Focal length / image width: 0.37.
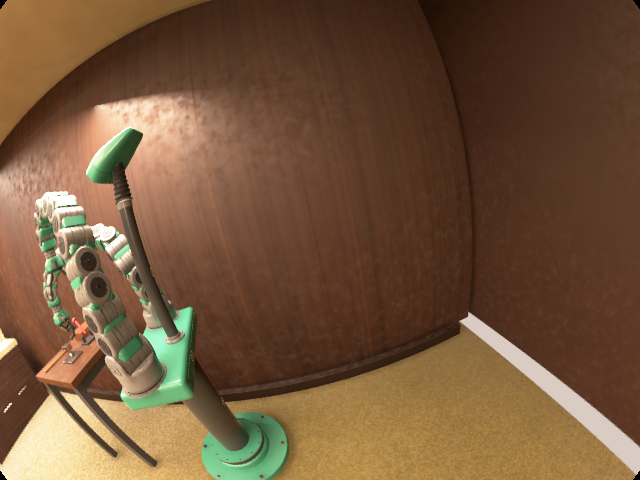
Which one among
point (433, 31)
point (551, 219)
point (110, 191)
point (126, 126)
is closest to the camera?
point (551, 219)

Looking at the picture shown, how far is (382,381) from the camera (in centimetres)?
133.5

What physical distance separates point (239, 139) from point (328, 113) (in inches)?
19.55

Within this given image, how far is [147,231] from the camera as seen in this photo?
1132 millimetres

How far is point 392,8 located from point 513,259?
6.198 ft

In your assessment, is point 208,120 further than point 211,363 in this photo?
No

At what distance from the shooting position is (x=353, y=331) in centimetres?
149.4

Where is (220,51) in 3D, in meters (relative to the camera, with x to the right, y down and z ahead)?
(-0.567, -1.074, 0.971)

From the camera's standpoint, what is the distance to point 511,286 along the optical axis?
121.4cm

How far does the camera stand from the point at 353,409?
116.8 cm

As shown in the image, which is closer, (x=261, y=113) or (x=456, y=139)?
(x=261, y=113)

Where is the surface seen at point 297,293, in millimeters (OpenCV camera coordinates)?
(-132, 313, 1365)

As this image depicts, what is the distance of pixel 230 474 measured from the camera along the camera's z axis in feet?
2.436

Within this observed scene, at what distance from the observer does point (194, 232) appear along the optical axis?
118.7cm

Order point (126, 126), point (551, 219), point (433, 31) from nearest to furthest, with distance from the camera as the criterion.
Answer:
point (551, 219) → point (126, 126) → point (433, 31)

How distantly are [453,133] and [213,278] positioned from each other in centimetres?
177.0

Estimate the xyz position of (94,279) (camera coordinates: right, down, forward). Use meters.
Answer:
(-0.604, 0.106, 0.427)

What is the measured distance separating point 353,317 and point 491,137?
1464 millimetres

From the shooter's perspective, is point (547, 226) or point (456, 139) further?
point (456, 139)

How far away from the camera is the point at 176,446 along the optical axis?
35.81 inches

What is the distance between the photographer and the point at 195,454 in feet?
2.872

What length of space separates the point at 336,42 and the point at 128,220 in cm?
140.1

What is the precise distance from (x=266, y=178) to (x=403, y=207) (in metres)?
0.807
